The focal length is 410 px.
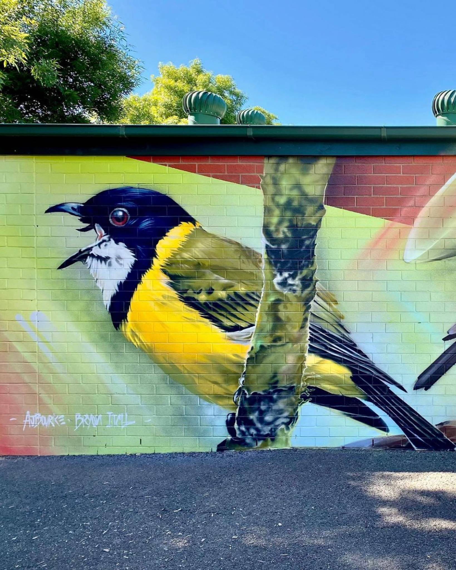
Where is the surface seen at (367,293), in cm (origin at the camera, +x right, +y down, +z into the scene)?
(133, 8, 396)

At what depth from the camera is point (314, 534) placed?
8.60 ft

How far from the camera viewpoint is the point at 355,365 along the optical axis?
3.95 metres

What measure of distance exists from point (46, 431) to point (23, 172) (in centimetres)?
249

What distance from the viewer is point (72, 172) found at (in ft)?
13.0

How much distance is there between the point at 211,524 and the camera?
2766mm

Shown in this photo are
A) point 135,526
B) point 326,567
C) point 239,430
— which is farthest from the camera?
point 239,430

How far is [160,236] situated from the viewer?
3.96m

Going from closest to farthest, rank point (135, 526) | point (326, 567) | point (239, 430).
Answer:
point (326, 567), point (135, 526), point (239, 430)

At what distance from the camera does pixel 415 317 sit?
3.95 meters

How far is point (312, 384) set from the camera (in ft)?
13.0

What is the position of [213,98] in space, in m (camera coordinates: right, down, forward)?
(-0.14, -1.91, 4.22)

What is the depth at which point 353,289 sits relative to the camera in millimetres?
3955

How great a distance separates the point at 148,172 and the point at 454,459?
3865 mm

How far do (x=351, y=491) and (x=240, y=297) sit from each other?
185cm

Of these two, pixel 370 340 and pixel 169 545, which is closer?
pixel 169 545

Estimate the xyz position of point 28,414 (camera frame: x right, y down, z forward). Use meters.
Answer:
(-1.90, 1.23, 3.94)

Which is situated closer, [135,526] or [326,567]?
[326,567]

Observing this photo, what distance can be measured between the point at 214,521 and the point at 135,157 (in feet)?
10.3

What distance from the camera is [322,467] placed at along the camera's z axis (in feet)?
11.7

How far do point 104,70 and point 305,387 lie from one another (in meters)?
9.31

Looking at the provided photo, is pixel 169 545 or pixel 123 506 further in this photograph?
pixel 123 506

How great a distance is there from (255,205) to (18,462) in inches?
128
